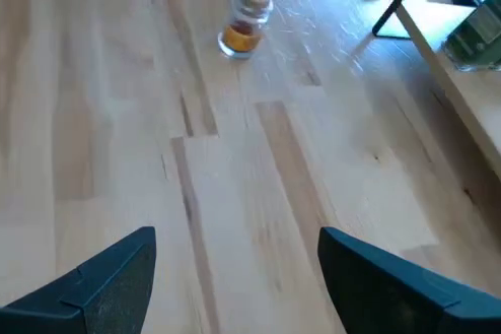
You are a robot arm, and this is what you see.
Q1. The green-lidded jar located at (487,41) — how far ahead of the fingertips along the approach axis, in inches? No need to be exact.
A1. 10 in

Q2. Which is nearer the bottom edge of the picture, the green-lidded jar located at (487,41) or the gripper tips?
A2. the gripper tips

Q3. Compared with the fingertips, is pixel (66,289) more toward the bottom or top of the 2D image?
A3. bottom

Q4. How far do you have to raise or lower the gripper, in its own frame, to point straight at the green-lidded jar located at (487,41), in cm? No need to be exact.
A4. up 8 cm

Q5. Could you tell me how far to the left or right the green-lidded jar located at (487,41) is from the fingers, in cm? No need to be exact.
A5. right 26 cm

